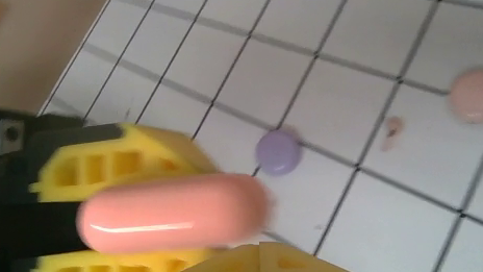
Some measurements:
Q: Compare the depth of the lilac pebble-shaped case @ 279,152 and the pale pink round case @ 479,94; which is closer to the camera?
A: pale pink round case
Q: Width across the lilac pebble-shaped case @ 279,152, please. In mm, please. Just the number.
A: 47
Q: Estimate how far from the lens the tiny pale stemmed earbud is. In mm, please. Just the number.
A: 404
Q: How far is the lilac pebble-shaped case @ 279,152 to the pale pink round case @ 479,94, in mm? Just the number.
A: 198
